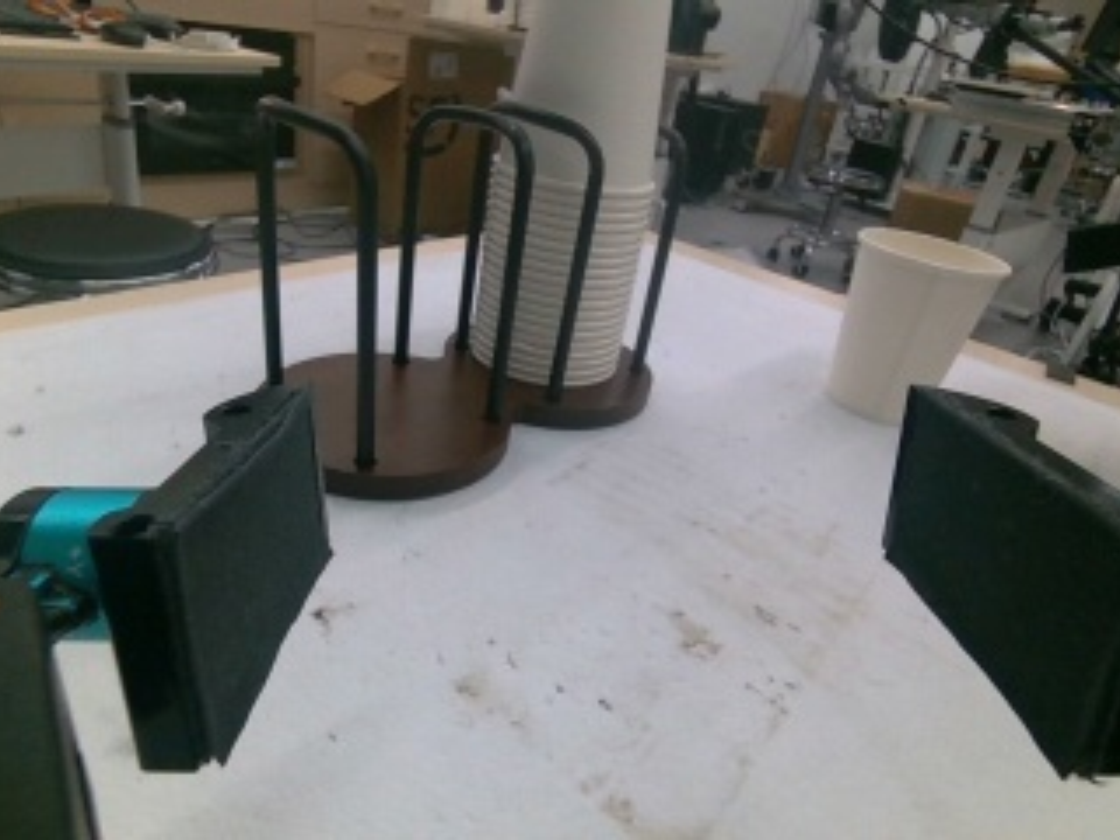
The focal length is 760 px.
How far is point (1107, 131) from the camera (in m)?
1.340
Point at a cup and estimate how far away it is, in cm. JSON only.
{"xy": [922, 285], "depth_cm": 37.8}
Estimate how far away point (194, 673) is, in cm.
6.9
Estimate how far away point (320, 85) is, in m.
2.770
